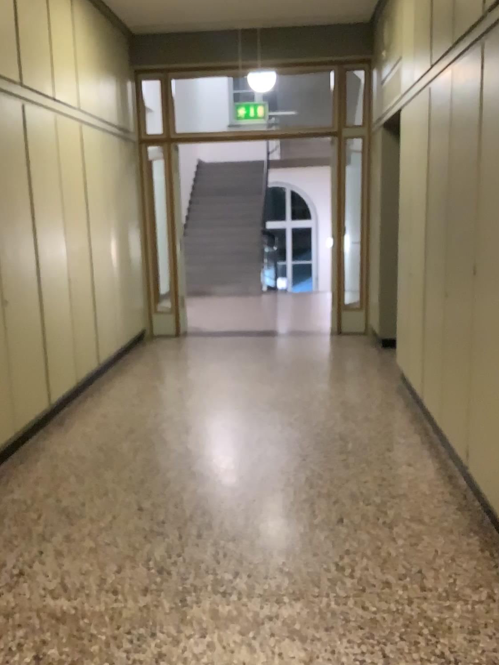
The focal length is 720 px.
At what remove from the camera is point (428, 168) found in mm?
4511

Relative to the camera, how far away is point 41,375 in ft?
15.7

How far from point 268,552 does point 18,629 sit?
1.06m

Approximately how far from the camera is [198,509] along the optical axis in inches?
139

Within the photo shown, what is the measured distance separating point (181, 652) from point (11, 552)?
3.59 ft

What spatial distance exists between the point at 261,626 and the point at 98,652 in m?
0.57

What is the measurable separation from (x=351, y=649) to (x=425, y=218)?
2.94 m

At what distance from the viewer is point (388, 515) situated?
3.40 meters

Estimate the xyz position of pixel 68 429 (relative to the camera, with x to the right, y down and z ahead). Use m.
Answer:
(-1.23, 0.65, 4.83)

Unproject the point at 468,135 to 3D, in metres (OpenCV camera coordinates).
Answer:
(1.04, -0.94, 3.46)

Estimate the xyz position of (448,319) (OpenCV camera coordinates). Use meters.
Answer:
(1.08, -0.07, 3.92)

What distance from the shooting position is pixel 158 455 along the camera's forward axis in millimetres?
4315

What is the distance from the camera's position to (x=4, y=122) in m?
4.27

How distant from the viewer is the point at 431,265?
4.38 meters

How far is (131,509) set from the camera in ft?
11.6

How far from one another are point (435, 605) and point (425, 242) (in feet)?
8.36

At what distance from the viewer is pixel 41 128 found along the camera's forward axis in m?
4.85
